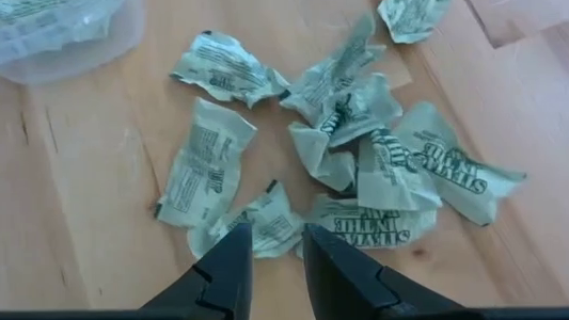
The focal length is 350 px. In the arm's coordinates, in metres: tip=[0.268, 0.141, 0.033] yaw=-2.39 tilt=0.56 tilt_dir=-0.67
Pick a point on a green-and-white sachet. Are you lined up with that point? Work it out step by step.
Green-and-white sachet: pixel (195, 201)
Spot straight below the gripper: (285, 244)
Error right in the picture ~ -0.039 m
Error up in the picture ~ 0.018 m
Picture right, in the arm's axes = (cos(yaw), sin(yaw)) = (cos(-2.39), sin(-2.39)) = (-0.731, -0.683)
Picture up, in the arm's axes = (-sin(yaw), cos(yaw)) = (0.683, -0.731)
Move = error right * picture right + error up * picture up = -0.039 * (-0.731, -0.683) + 0.018 * (0.683, -0.731) = (0.041, 0.013) m
New position = tip + move = (0.268, 0.141) + (0.041, 0.013) = (0.309, 0.154) m
Length of the move = sqrt(0.041**2 + 0.013**2) = 0.043 m
Lined up (within 0.02 m)? 0.043 >= 0.02, so no
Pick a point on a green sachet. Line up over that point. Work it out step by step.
Green sachet: pixel (473, 184)
Spot straight below the gripper: (285, 244)
Error right in the picture ~ 0.081 m
Error up in the picture ~ 0.025 m
Picture right, in the arm's axes = (cos(yaw), sin(yaw)) = (cos(-2.39), sin(-2.39)) = (-0.731, -0.683)
Picture up, in the arm's axes = (-sin(yaw), cos(yaw)) = (0.683, -0.731)
Move = error right * picture right + error up * picture up = 0.081 * (-0.731, -0.683) + 0.025 * (0.683, -0.731) = (-0.042, -0.074) m
New position = tip + move = (0.268, 0.141) + (-0.042, -0.074) = (0.226, 0.067) m
Length of the move = sqrt((-0.042)**2 + (-0.074)**2) = 0.085 m
Lined up before moving (within 0.02 m)? 0.085 >= 0.02, so no
